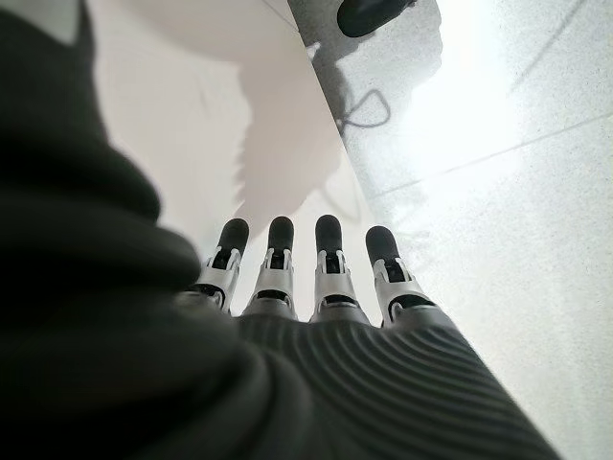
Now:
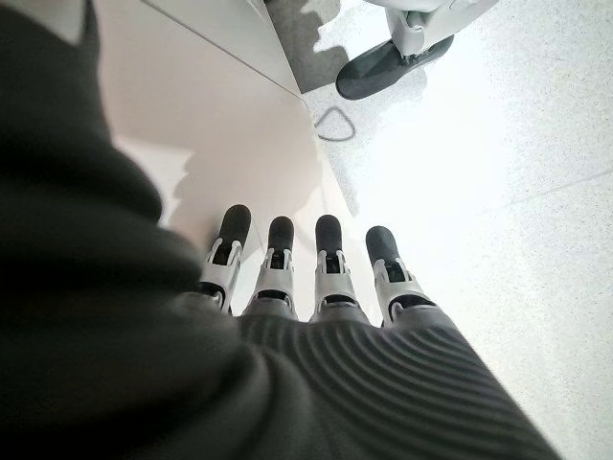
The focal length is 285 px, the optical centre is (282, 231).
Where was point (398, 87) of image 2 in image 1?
[405, 20]
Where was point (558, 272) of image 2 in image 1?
[570, 219]
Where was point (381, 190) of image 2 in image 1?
[383, 134]
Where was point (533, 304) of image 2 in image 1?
[541, 254]
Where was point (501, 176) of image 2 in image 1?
[511, 115]
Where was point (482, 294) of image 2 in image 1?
[486, 244]
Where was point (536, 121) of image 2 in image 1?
[551, 51]
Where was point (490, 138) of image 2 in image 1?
[501, 72]
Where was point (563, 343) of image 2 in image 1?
[571, 296]
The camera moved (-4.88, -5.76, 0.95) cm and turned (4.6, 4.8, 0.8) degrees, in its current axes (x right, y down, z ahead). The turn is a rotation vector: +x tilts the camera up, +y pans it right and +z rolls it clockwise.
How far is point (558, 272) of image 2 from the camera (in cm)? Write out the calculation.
Same point in image 1: (570, 219)
Lens distortion: small
Without the rotation = (570, 219) rotated by (-4.6, -4.8, -0.8) degrees = (525, 238)
Shift in y = 238 - 272 = -34 px
Pixels from centre = 238 - 231 = 7 px
Depth = (focal length × move down - pixels from centre × move ahead) / shift = (285 × (-5.76) - 7 × 0.95) / (-34) = (-1641.6 - 6.65) / (-34) = -1648.25 / (-34) = 48.5 cm
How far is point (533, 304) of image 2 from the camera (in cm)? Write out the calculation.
Same point in image 1: (541, 254)
Lens distortion: small
Without the rotation = (541, 254) rotated by (-4.6, -4.8, -0.8) degrees = (503, 272)
Shift in y = 272 - 304 = -32 px
Pixels from centre = 272 - 231 = 41 px
Depth = (focal length × move down - pixels from centre × move ahead) / shift = (285 × (-5.76) - 41 × 0.95) / (-32) = (-1641.6 - 38.95) / (-32) = -1680.55 / (-32) = 52.5 cm
